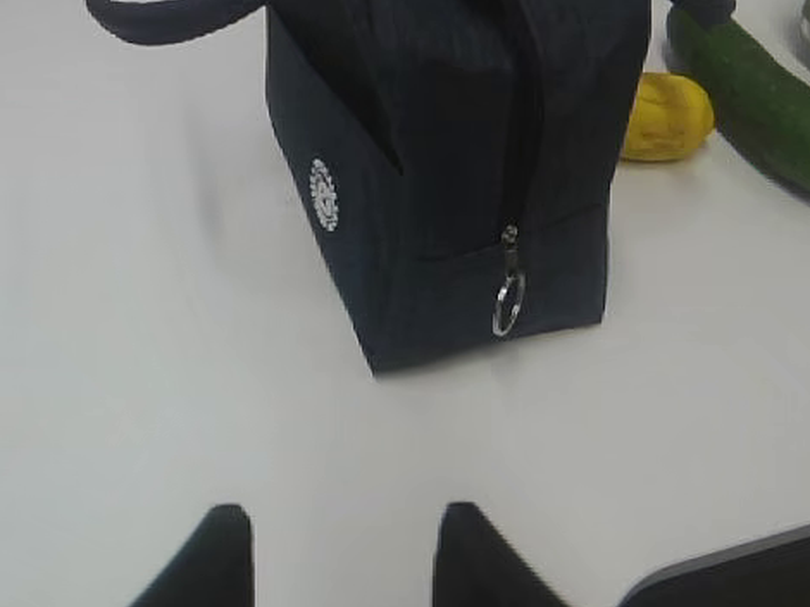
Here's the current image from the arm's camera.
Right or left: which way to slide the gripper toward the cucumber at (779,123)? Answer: Should be right.
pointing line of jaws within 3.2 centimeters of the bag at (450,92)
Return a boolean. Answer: false
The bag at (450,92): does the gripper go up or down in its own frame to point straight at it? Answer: Go up.
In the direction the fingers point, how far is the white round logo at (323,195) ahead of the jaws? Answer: About 0.307 meters.
